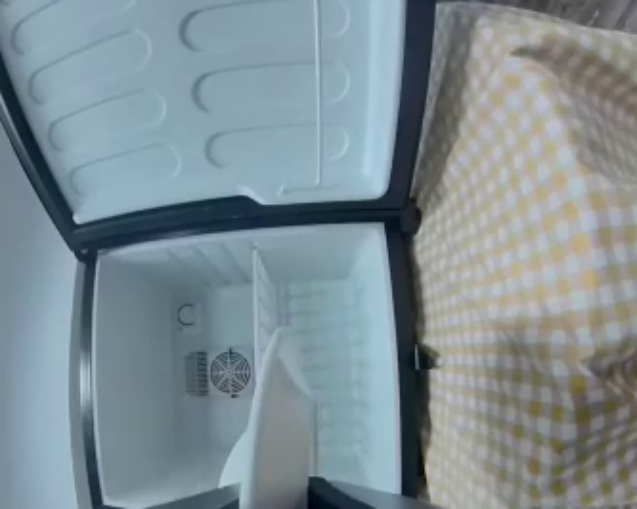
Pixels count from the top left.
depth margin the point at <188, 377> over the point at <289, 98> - 8.4 in
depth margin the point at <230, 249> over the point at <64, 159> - 5.3 in
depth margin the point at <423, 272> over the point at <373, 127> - 3.0 in
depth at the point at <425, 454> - 11.9 in
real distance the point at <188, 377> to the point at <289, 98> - 19.8 in
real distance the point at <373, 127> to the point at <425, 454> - 15.1 in
